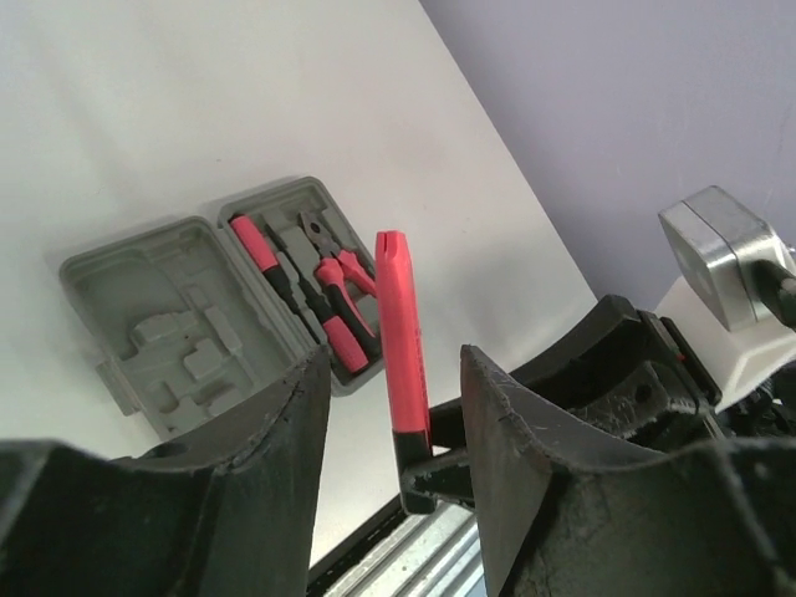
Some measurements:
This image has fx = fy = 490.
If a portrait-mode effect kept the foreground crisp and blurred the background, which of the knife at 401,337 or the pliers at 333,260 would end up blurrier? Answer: The pliers
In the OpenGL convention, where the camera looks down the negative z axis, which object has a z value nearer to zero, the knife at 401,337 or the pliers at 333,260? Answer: The knife
